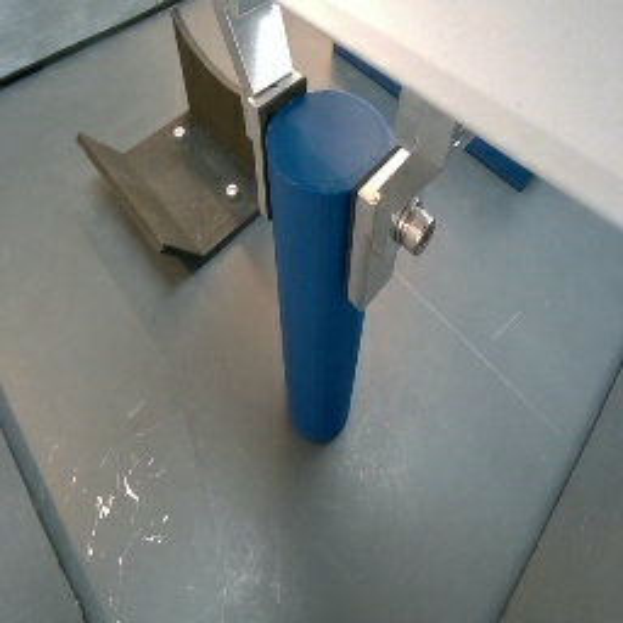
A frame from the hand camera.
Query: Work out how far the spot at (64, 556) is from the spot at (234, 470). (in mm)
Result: I'd say 96 millimetres.
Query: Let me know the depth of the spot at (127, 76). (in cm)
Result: Around 38.8 centimetres.
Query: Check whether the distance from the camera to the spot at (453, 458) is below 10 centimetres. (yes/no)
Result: No.
